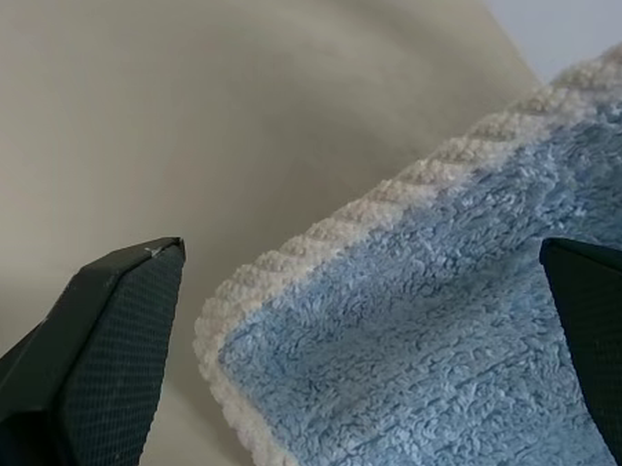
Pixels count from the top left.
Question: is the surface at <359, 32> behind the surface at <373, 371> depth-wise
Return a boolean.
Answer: True

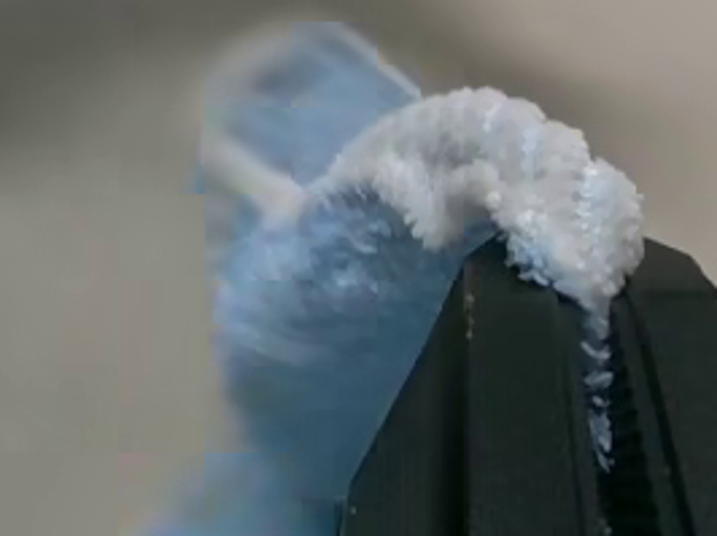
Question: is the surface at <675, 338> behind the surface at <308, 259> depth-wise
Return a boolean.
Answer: False

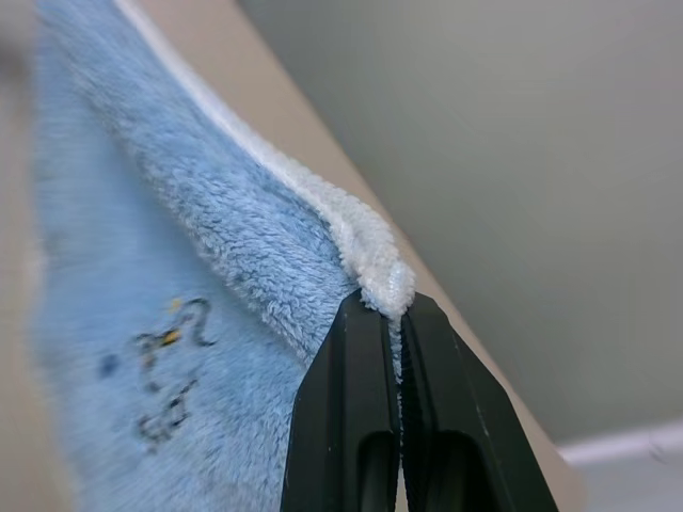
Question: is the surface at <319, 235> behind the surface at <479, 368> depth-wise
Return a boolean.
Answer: True

